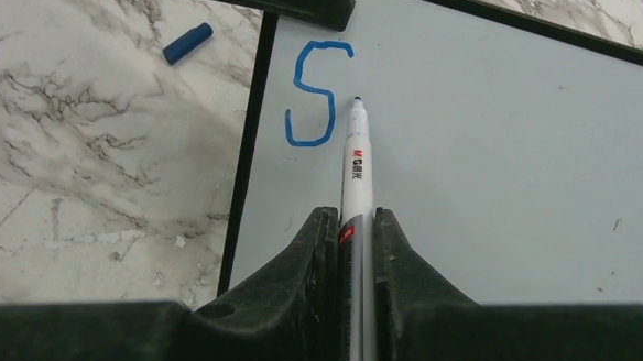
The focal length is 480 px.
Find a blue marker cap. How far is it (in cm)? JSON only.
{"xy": [195, 36], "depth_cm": 35.2}
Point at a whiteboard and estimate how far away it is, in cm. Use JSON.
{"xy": [597, 176], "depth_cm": 22.8}
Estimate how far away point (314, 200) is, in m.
0.230
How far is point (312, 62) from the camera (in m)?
0.193
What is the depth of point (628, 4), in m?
0.524
